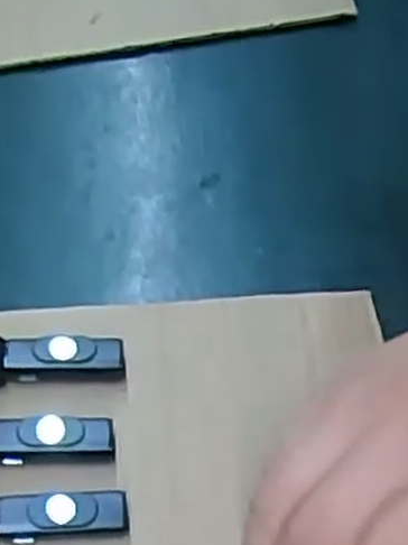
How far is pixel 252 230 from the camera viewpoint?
38.4 cm

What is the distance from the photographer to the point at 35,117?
0.420m

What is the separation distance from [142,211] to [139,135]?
0.044 meters

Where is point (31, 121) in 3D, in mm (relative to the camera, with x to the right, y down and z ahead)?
(-79, -68, 418)

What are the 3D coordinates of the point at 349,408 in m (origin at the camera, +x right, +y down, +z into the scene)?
(0.042, 0.040, 0.259)

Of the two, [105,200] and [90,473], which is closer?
[90,473]

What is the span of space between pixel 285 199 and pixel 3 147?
0.420 feet

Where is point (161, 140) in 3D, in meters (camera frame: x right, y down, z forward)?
(-0.019, -0.058, 0.411)

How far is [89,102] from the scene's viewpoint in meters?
0.429

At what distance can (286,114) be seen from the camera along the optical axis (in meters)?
0.424

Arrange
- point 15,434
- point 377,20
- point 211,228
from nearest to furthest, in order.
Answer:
1. point 15,434
2. point 211,228
3. point 377,20

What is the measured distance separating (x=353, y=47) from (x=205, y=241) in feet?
0.453

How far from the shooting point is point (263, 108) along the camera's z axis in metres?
0.419

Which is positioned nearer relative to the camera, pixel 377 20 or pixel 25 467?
pixel 25 467

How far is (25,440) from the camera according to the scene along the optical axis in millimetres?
308

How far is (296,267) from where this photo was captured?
37.3 cm

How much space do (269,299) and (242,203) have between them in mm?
52

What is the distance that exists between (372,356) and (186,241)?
0.402ft

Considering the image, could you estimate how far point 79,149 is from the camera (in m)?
0.411

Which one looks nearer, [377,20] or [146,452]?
[146,452]

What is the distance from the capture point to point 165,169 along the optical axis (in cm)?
40.3

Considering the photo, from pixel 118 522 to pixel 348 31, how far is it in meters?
0.273

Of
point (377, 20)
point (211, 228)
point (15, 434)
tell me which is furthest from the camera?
point (377, 20)
